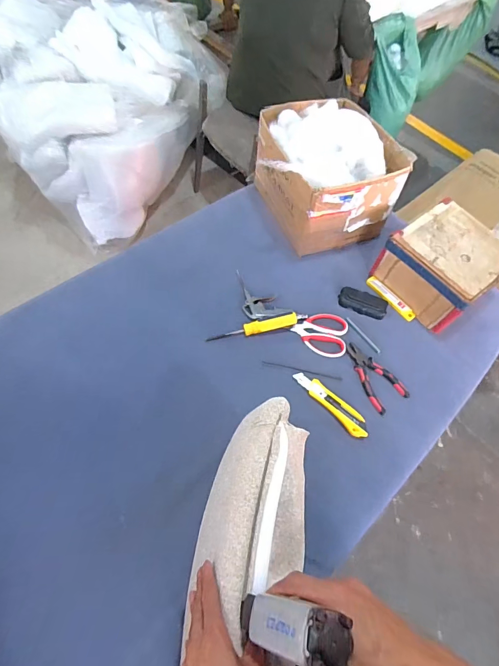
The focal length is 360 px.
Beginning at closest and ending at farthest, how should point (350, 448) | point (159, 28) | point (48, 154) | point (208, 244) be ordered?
point (350, 448) < point (208, 244) < point (48, 154) < point (159, 28)

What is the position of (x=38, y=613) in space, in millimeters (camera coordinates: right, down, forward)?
(-335, 445, 577)

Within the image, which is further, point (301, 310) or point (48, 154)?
point (48, 154)

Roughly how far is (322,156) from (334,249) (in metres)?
0.216

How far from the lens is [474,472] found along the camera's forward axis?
1.424 m

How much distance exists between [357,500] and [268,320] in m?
0.375

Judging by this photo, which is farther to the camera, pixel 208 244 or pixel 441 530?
pixel 441 530

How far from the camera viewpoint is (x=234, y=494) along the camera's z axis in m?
0.464

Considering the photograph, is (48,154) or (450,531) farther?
(48,154)

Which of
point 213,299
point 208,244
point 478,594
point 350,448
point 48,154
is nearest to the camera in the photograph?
point 350,448

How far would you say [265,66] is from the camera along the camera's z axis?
1553 millimetres

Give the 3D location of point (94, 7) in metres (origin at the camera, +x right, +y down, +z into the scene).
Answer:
(-0.700, -1.471, 1.638)

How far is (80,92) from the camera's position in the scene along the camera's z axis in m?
1.567

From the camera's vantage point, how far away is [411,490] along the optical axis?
137.8cm

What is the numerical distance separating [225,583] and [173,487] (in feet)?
0.880

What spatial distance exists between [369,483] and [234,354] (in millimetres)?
349

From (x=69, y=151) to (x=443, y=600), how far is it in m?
2.171

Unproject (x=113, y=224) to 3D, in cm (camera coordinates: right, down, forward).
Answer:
(-62.5, -49.5, 166.2)

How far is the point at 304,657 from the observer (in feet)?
0.938

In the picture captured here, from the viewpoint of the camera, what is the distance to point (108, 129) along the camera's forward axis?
1.530 meters

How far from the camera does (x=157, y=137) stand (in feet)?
5.483

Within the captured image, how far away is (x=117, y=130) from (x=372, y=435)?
1.537 meters

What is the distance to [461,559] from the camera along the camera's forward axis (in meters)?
1.284
